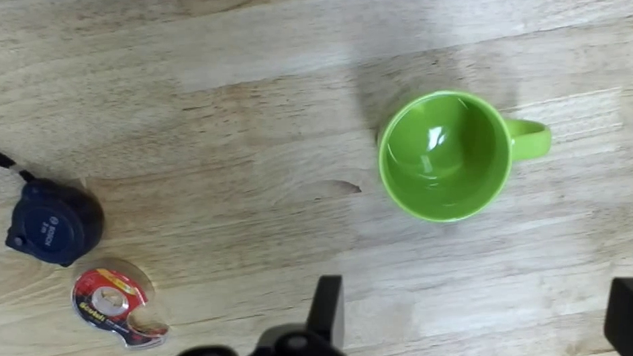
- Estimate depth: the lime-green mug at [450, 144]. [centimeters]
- 39.7 centimeters
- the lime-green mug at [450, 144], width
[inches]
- 3.4 inches
